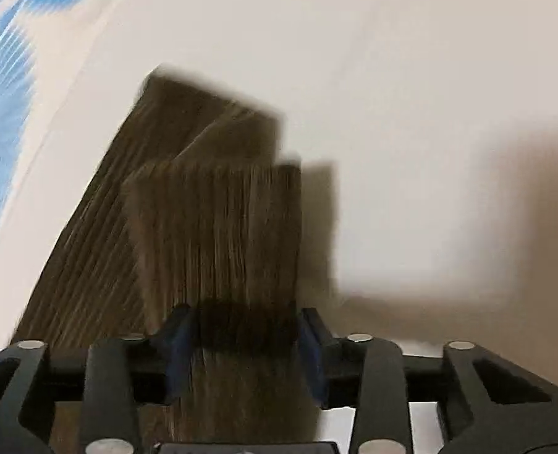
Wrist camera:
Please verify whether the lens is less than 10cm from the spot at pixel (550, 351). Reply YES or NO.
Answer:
NO
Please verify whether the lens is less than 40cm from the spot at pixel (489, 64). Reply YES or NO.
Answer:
YES
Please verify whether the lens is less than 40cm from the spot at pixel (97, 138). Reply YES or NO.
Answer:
YES
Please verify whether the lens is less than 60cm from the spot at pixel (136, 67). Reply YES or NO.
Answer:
YES
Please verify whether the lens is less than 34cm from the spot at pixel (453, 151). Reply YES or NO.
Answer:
YES
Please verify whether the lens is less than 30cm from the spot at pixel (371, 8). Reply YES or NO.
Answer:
YES
